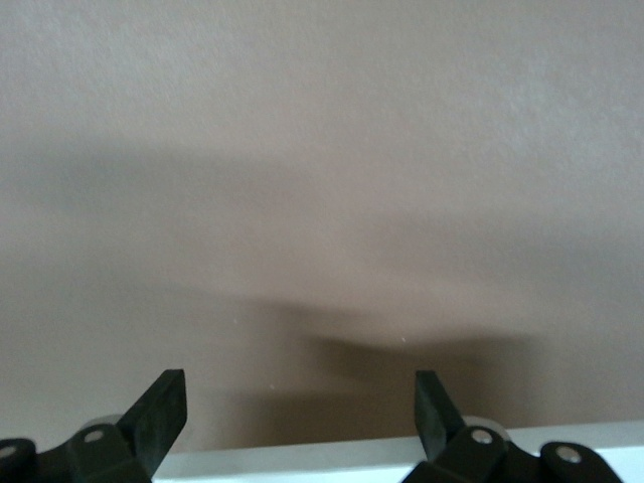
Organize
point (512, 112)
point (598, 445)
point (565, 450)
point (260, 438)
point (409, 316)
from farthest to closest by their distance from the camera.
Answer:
point (260, 438)
point (409, 316)
point (512, 112)
point (598, 445)
point (565, 450)

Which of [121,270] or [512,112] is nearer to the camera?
[512,112]

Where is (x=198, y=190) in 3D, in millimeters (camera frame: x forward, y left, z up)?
(202, 66, 29)

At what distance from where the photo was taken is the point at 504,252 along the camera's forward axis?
20.0cm

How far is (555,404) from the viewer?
22.0 centimetres

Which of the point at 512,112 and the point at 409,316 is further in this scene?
the point at 409,316

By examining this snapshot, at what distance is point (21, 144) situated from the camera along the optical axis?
0.202 meters

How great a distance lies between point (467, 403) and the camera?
0.224 m

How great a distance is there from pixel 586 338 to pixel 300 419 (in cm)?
16.7

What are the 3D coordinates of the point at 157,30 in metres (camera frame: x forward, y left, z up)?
(0.185, 0.080, 0.103)

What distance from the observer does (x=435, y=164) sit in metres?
0.192

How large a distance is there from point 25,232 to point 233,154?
0.419 feet

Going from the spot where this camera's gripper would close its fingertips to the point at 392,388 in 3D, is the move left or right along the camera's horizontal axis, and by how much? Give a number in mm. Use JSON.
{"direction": "right", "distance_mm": 49}

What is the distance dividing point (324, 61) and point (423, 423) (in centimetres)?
16.1

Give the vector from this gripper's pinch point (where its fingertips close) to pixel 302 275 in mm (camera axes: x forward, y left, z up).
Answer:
(46, 2, 46)

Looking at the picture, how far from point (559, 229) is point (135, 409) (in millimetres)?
201

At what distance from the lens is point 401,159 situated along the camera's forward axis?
0.192 metres

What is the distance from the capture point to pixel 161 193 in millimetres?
204

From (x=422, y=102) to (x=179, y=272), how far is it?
6.06 inches

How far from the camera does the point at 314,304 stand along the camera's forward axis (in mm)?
214

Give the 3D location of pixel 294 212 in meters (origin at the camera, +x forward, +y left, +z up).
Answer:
(0.202, 0.016, 0.017)

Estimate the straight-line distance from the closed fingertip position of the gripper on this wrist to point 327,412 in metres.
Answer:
0.077

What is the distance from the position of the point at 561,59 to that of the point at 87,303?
0.906 feet

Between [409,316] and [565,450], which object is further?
[409,316]

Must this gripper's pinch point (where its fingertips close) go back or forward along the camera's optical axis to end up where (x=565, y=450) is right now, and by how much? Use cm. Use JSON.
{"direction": "back", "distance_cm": 6.7}

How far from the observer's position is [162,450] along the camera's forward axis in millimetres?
129

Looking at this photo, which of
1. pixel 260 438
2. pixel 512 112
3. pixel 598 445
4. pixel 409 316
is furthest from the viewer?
pixel 260 438
